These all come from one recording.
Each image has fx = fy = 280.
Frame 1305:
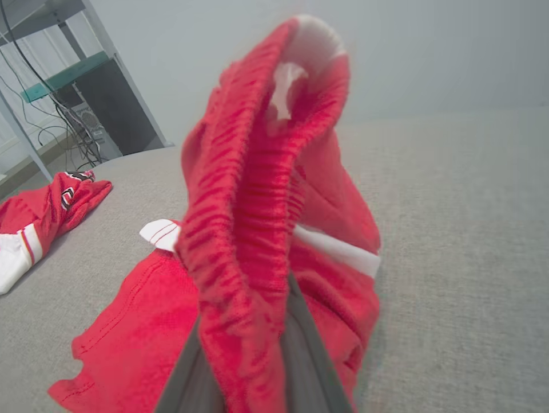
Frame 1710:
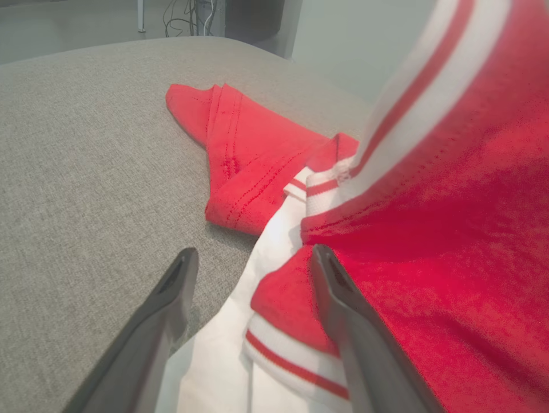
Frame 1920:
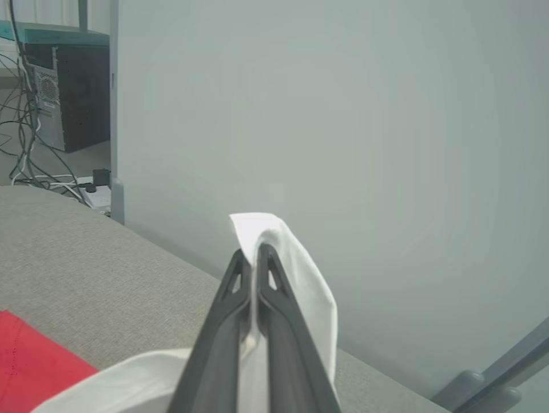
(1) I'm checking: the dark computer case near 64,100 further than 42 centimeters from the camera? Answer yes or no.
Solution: yes
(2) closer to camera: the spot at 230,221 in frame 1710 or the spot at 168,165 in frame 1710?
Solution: spot at 230,221 in frame 1710
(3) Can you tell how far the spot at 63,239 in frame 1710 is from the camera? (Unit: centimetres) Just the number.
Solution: 14.6
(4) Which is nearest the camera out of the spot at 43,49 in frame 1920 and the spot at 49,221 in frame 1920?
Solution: spot at 49,221 in frame 1920
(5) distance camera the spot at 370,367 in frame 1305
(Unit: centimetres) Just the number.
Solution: 14.0
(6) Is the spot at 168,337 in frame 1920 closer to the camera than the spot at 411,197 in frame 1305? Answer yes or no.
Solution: no
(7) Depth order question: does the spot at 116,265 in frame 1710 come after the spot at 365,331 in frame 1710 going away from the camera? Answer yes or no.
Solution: yes
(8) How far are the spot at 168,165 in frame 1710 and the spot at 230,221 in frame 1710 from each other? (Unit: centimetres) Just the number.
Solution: 7.8
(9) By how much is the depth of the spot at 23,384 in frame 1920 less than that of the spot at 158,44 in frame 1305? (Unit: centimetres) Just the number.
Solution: 42.3
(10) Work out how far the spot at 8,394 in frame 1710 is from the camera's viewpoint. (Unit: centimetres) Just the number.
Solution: 10.2
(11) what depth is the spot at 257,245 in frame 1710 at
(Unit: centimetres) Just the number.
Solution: 13.4
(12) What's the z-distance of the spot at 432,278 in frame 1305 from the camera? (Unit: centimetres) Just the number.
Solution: 16.5
